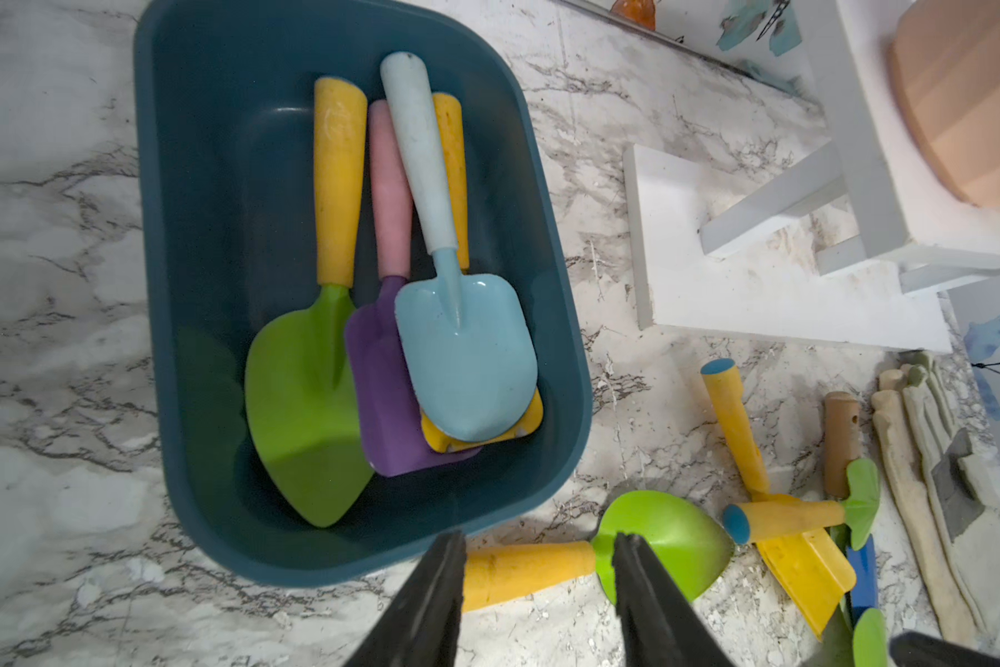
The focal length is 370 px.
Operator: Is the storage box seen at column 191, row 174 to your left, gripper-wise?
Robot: Yes
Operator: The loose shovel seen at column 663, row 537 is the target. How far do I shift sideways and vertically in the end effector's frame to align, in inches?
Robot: The sideways and vertical offset from the gripper's axis to the loose shovel seen at column 663, row 537 is 3.4 in to the right and 5.6 in down.
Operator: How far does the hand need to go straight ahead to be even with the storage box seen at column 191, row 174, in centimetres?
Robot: 11.2 cm in the pointing direction.
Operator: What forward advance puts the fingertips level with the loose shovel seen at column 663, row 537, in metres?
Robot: 0.109 m along the approach axis.
